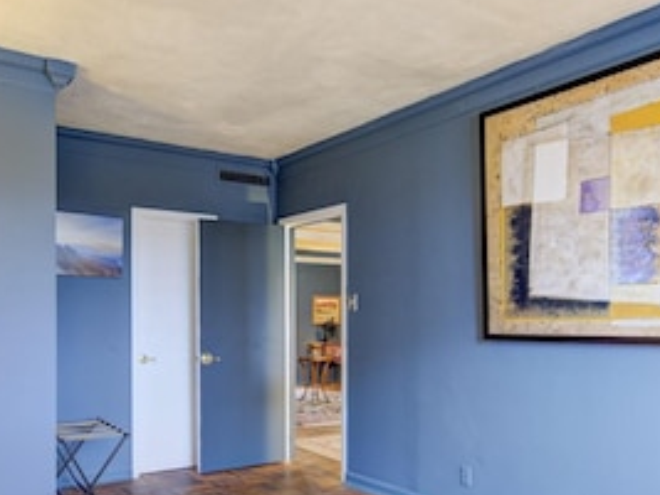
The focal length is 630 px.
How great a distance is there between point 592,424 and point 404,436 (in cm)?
136

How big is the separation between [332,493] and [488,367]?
1564 millimetres

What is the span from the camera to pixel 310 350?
1102 centimetres

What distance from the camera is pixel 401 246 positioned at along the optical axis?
4.37 m

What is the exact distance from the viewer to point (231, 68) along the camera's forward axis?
3.58 metres

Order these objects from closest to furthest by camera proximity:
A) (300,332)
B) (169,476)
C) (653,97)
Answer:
1. (653,97)
2. (169,476)
3. (300,332)

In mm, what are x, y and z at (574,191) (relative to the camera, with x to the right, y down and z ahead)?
(1212, -253, 3326)

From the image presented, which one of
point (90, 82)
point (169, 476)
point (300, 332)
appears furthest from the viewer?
point (300, 332)

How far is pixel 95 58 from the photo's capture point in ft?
11.1

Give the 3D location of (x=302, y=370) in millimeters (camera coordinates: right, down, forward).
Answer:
(-561, 2362, 11633)

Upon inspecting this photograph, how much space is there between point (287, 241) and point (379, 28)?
263cm

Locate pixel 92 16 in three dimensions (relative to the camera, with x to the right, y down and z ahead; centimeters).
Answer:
(-110, -104, 295)

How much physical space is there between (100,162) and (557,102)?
320 centimetres

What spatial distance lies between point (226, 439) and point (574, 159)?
339 centimetres

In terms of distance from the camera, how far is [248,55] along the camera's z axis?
3.44 m

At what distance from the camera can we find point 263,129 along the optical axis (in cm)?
475

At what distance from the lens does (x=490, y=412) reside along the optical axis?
12.0 ft

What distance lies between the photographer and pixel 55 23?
3.00 metres

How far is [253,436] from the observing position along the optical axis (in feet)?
17.1

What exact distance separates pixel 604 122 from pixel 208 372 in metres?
3.40

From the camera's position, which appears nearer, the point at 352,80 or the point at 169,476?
the point at 352,80

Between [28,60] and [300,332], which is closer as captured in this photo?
[28,60]

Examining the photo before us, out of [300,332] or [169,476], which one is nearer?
[169,476]
